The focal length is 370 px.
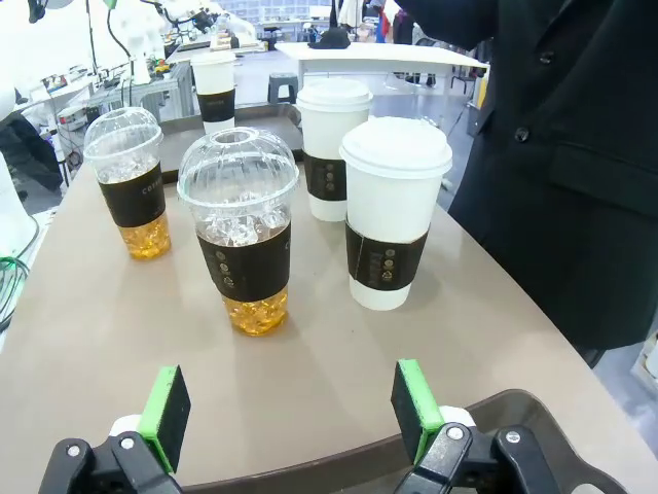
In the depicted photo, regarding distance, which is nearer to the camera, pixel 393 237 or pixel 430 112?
pixel 393 237

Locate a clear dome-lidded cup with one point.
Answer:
(239, 242)

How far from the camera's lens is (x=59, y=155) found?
1929 mm

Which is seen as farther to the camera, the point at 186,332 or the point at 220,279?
the point at 186,332

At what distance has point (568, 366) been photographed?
0.299 metres

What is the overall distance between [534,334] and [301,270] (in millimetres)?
258

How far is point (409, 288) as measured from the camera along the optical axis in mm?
359

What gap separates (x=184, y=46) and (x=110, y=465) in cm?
278.1

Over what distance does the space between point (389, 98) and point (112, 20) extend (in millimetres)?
3409

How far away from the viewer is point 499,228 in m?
0.463

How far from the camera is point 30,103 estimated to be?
62.71 inches

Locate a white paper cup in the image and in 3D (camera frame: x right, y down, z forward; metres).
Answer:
(393,211), at (0.049, -0.035, 0.282)

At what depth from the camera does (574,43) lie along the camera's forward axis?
0.290 meters

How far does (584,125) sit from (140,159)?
18.34 inches

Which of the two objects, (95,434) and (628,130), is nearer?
(95,434)

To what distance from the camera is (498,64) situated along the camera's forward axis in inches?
15.98

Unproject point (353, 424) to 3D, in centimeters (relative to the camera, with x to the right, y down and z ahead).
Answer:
(1.8, 12.9, 26.7)

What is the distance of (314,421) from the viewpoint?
0.269 m

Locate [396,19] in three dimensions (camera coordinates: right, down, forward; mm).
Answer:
(1003, -3547, 4719)
